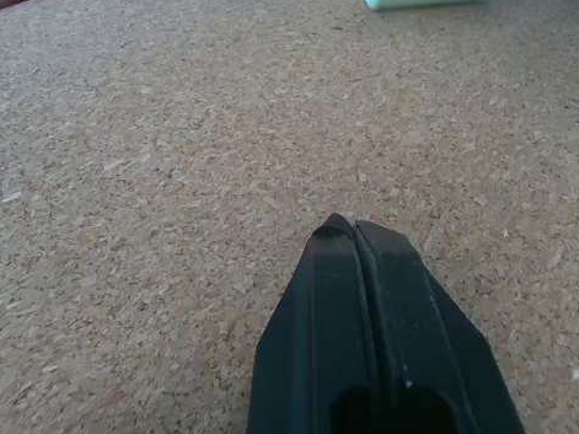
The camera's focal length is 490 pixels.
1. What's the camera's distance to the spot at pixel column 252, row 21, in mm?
About 191 mm.
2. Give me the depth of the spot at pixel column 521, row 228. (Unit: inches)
4.6 in from the camera.
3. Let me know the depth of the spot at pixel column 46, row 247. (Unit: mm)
It's about 115 mm away.
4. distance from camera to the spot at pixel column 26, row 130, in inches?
The camera is 5.7 in from the spot at pixel column 26, row 130.
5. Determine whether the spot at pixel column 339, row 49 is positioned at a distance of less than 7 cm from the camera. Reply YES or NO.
NO
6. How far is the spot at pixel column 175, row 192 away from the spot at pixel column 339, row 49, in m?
0.088 m or so.
